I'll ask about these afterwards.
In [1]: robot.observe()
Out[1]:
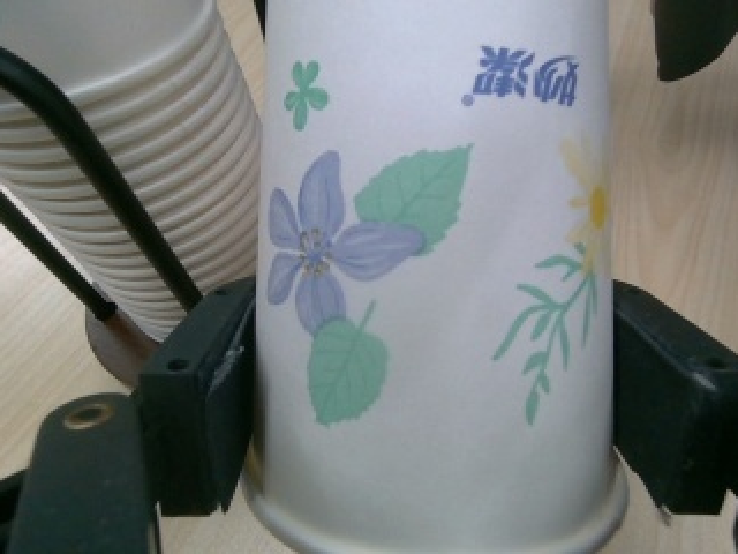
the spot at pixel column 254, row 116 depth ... 15.3 cm
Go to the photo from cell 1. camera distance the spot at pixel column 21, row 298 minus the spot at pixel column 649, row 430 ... 15.4 cm
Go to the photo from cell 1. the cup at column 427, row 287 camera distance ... 5.6 cm
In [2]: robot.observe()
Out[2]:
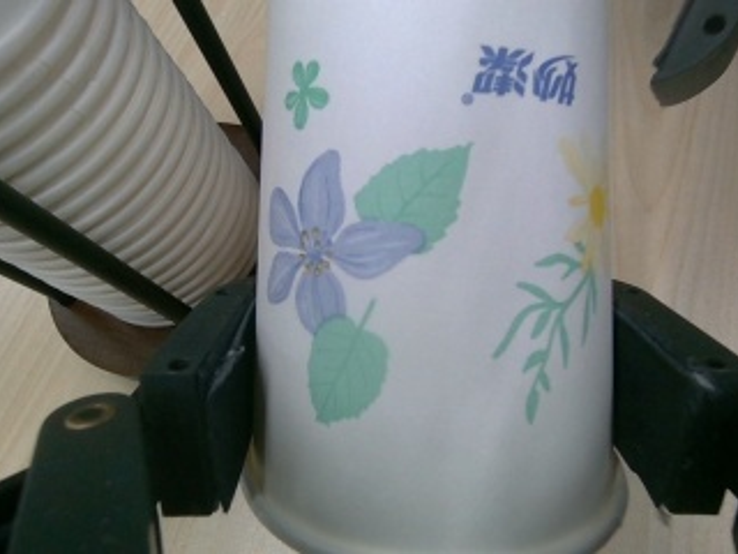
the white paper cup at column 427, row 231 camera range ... 5.5 cm
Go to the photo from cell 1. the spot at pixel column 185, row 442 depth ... 6.3 cm
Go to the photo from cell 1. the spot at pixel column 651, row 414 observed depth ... 6.5 cm
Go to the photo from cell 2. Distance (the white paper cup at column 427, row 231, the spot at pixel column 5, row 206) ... 8.2 cm
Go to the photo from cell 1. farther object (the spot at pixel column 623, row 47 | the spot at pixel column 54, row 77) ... The spot at pixel column 623, row 47
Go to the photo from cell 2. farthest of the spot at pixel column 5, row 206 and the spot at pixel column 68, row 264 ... The spot at pixel column 68, row 264
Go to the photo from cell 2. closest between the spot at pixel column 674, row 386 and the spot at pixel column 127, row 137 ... The spot at pixel column 674, row 386
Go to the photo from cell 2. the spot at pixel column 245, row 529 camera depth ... 15.2 cm
